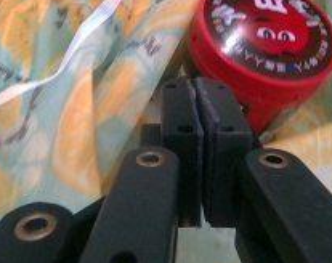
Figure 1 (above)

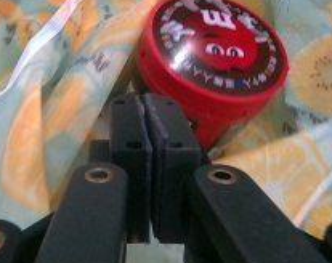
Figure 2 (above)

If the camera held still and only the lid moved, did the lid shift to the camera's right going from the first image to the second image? No.
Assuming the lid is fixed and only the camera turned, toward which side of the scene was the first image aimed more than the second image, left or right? Left.
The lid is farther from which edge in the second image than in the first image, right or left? Right.
